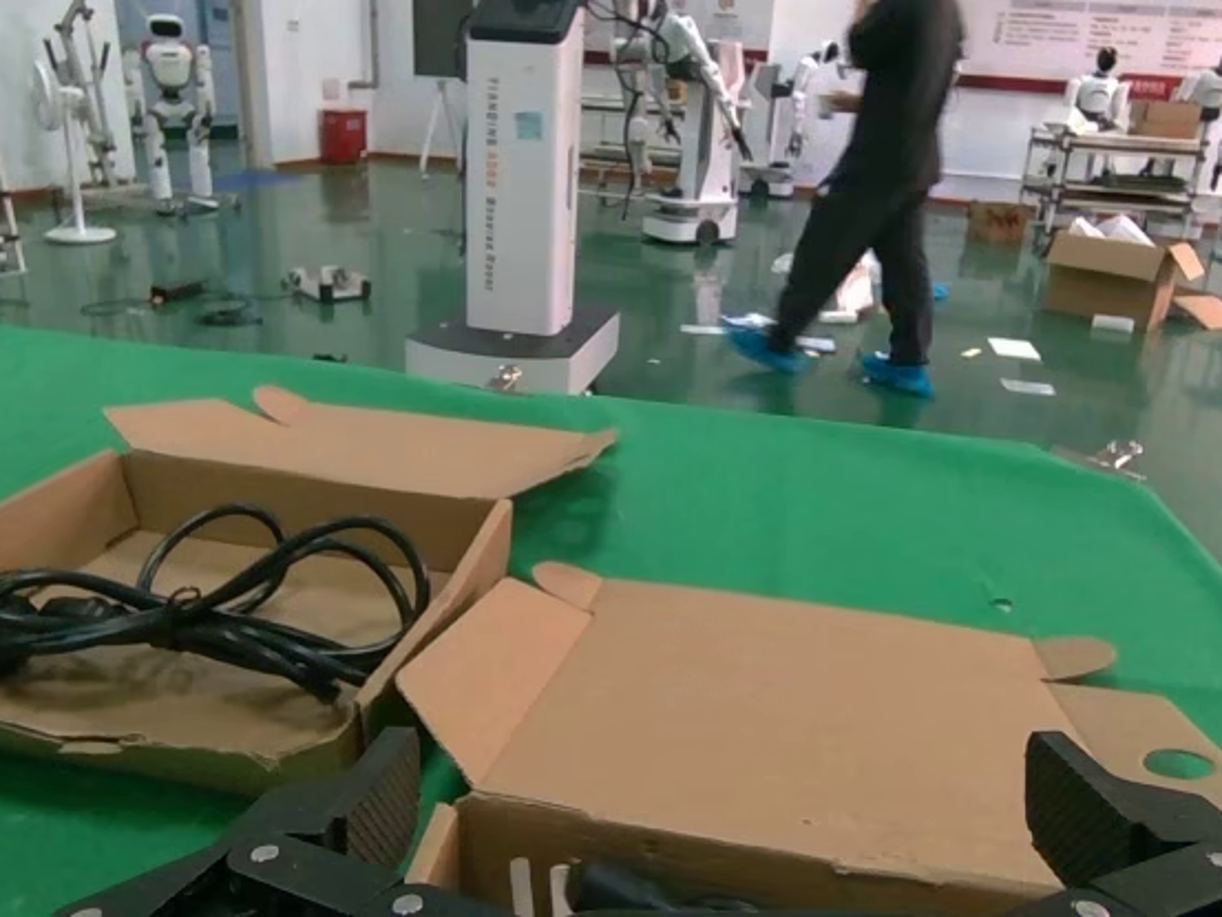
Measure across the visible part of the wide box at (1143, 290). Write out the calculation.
Real span: about 41.0 cm
Edge pixels: (1140, 330), (1148, 247)
Span in pixels = sqrt((1148 - 1140)^2 + (330 - 247)^2) = 83 px
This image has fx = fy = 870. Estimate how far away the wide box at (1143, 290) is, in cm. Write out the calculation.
Depth = focal length * real span / span in pixels = 870 * 41.0 / 83 = 429.8 cm
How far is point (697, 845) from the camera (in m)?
0.280
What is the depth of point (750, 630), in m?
0.453
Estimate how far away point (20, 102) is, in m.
4.822
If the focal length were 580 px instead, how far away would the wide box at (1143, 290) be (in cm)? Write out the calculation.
Depth = focal length * real span / span in pixels = 580 * 41.0 / 83 = 286.5 cm
